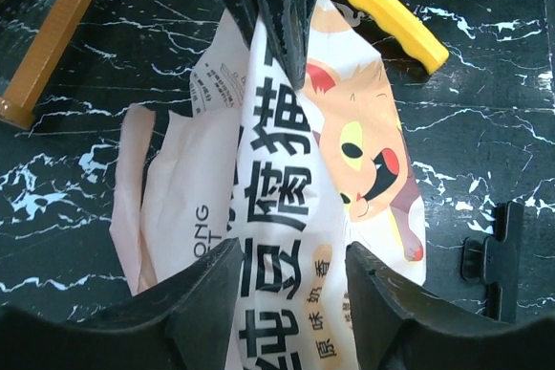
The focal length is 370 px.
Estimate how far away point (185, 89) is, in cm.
30.3
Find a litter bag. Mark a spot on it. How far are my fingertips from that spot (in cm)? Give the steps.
Where the fingertips would meet: at (291, 251), depth ≈ 14.9 cm
Litter bag: at (300, 175), depth ≈ 15.2 cm
Forward = object depth − fingertip depth = 15.2 − 14.9 = 0.3 cm
Right of the fingertips ≈ 0.3 cm
Down from the fingertips ≈ -3.1 cm
Distance = √(forward² + right² + down²) = √(0.3² + 0.3² + (-3.1)²) = 3.1 cm
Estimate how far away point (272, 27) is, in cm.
13.6
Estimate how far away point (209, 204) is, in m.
0.173
